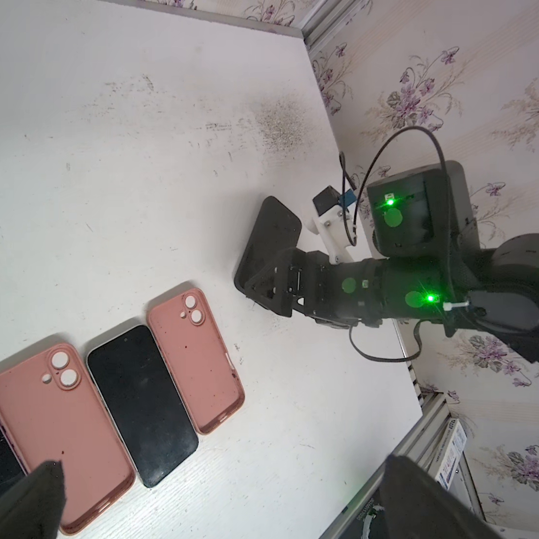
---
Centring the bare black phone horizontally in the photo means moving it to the right.
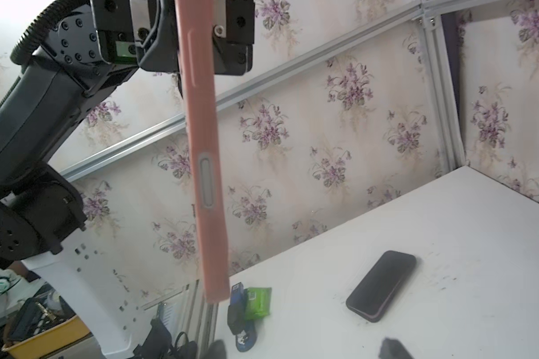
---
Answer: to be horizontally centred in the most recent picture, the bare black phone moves left.
